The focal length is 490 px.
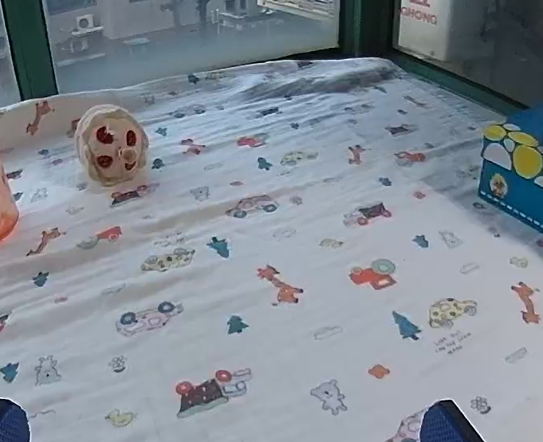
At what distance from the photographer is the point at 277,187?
534 mm

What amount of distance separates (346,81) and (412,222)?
40.1cm

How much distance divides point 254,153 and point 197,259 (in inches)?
8.33

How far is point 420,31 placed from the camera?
1.102 meters

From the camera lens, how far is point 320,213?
49.5 cm

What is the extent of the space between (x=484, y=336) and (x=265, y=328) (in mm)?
174

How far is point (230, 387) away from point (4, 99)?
1.862ft

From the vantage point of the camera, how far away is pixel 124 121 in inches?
20.50

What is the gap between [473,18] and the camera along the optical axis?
104.5 cm

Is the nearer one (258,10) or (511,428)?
(511,428)

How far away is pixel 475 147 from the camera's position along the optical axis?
2.053 feet

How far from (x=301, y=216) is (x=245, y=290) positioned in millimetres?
118

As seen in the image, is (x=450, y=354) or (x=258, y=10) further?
(x=258, y=10)

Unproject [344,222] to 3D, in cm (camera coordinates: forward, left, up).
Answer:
(47.9, -7.1, -0.1)

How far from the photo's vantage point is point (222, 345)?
1.152ft

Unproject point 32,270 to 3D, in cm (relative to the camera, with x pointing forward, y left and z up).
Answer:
(41.7, 22.1, -4.3)

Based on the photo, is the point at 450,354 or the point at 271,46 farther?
the point at 271,46

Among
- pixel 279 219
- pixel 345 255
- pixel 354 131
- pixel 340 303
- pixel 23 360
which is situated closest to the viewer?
pixel 23 360

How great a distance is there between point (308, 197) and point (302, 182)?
3.3 centimetres

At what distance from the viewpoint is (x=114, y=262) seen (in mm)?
429

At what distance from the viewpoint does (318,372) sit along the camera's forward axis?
13.01 inches

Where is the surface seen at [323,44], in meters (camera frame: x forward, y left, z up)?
(0.936, -0.107, 0.352)

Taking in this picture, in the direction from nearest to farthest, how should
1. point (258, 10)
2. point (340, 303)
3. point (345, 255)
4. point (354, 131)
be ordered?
point (340, 303), point (345, 255), point (354, 131), point (258, 10)
